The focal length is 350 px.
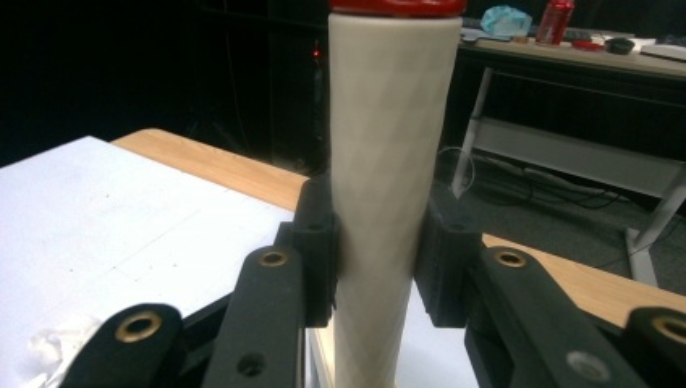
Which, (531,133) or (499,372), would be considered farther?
(531,133)

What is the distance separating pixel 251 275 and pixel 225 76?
145.3 centimetres

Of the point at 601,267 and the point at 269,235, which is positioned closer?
the point at 269,235

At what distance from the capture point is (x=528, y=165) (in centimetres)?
177.1

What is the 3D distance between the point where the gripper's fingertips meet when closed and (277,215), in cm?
28.6

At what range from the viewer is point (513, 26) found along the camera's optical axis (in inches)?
39.84

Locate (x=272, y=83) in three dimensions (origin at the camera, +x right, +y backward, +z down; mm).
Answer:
(-282, -1422, -447)

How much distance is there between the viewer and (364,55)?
0.06 metres

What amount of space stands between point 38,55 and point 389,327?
3.920ft

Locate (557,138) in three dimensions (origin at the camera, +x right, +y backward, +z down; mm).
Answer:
(855, -1391, -221)

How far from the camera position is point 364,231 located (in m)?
0.08

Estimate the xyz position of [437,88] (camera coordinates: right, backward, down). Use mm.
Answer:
(19, -69, -21)

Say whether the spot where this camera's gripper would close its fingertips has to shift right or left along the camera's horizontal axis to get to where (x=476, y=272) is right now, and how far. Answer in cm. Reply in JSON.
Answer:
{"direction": "right", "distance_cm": 1.9}

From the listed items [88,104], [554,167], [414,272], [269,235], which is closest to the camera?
[414,272]

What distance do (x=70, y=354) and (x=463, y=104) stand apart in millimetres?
1550

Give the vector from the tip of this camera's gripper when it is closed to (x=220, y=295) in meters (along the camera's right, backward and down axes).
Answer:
(-0.111, -0.182, 0.079)

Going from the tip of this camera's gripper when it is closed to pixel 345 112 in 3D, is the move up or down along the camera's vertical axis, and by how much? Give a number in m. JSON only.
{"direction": "up", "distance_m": 0.023}

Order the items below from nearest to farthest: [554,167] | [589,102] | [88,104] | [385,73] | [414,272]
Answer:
[385,73]
[414,272]
[88,104]
[589,102]
[554,167]

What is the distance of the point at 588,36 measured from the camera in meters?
1.07

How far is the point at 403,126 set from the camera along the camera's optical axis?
6.9 centimetres

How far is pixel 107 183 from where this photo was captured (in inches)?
16.69

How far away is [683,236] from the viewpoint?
1467 millimetres

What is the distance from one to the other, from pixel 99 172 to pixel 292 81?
3.569ft

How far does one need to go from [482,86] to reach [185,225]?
4.363 ft

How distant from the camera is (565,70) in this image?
841mm

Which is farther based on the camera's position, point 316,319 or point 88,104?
point 88,104

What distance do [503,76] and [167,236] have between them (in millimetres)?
1426
